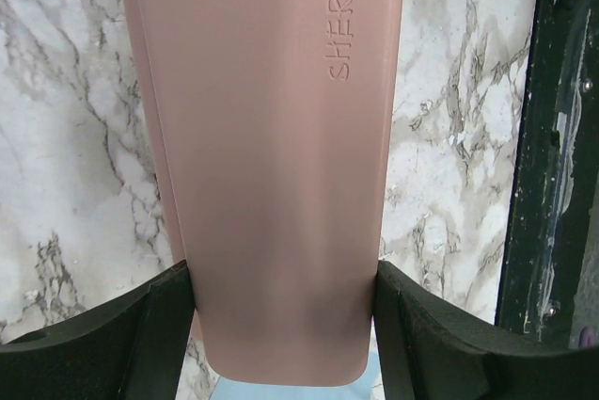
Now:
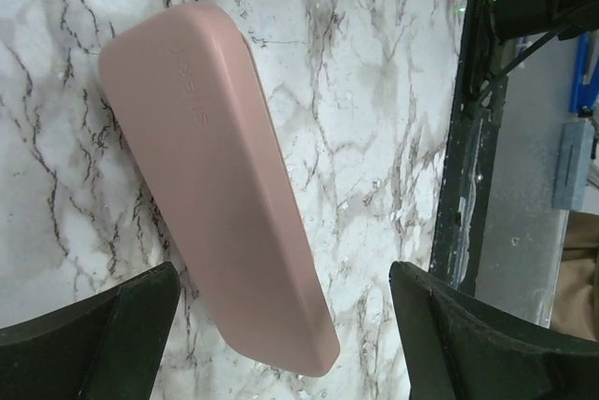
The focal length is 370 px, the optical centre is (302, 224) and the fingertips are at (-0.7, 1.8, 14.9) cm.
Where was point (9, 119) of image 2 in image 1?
[67, 83]
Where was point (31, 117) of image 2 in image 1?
[82, 80]
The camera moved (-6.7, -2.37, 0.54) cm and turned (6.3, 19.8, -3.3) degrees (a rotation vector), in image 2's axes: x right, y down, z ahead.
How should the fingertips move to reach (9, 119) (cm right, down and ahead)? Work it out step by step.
Match in image 1: (67, 83)
Lens distortion: small
Without the rotation = (67, 83) rotated by (-6.3, -19.8, 3.3) degrees = (-143, 66)
Shift in x = -143 - 9 = -152 px
Pixels from centre = -143 - 302 = -445 px
Depth = (focal length · move right - pixels from centre · move ahead) / shift = (370 · (-6.7) - (-445) · 0.54) / (-152) = (-2479 - (-240.3)) / (-152) = -2238.7 / (-152) = 14.7 cm
Right of the camera ≈ -11.8 cm
Down from the camera ≈ -4.2 cm
Offset = (right, down, depth) - fingertips = (-11.8, -4.2, 14.7) - (-0.7, 1.8, 14.9) = (-11.1, -6.0, -0.2) cm
Would the fingertips close on that exact spot? no
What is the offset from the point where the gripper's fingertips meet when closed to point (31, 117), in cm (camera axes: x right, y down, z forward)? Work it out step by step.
Match in image 1: (82, 80)
Lens distortion: small
Without the rotation = (82, 80) rotated by (-6.3, -19.8, 3.3) degrees = (-117, 66)
Shift in x = -117 - 31 = -148 px
Pixels from centre = -117 - 302 = -419 px
Depth = (focal length · move right - pixels from centre · move ahead) / shift = (370 · (-6.7) - (-419) · 0.54) / (-148) = (-2479 - (-226.26)) / (-148) = -2252.74 / (-148) = 15.2 cm
Right of the camera ≈ -11.3 cm
Down from the camera ≈ -4.5 cm
Offset = (right, down, depth) - fingertips = (-11.3, -4.5, 15.2) - (-0.7, 1.8, 14.9) = (-10.6, -6.3, 0.3) cm
Would the fingertips close on that exact spot? no
